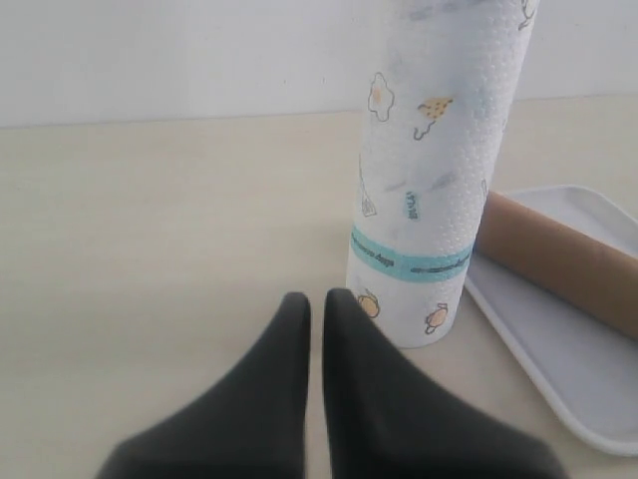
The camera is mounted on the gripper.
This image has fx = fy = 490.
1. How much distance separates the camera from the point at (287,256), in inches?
It's roughly 16.5 in from the lens.
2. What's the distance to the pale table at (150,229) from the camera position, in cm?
Estimated at 45.0 cm.
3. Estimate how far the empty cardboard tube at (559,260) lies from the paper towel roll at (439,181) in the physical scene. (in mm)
roughly 152 mm
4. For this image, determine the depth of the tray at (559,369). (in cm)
Roughly 32.4 cm from the viewpoint.
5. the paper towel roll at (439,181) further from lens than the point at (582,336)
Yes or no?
No.
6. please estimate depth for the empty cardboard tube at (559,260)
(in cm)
Estimated at 35.9 cm.
